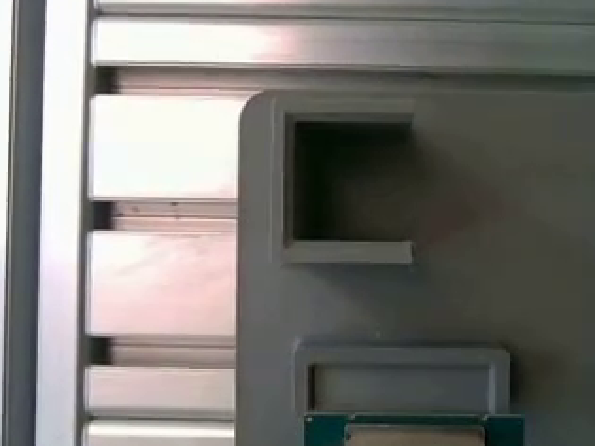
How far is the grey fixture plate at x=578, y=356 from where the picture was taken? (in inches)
It's 8.2 in away.
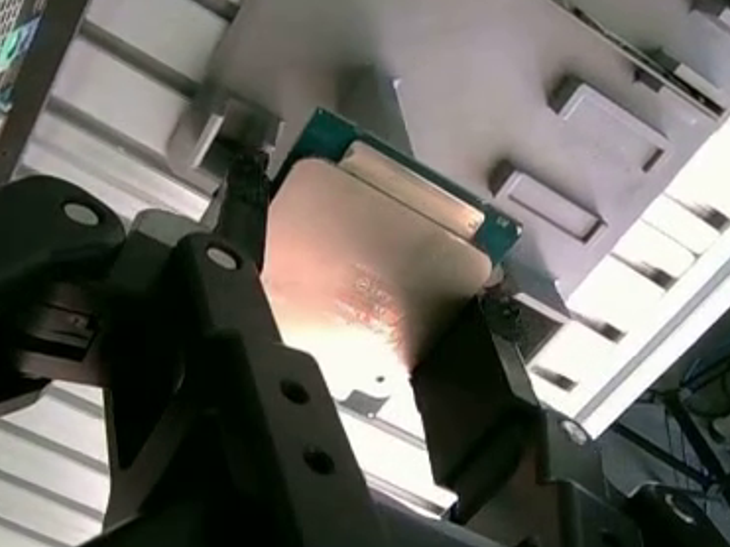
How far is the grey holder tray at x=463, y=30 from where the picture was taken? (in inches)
It's 14.0 in away.
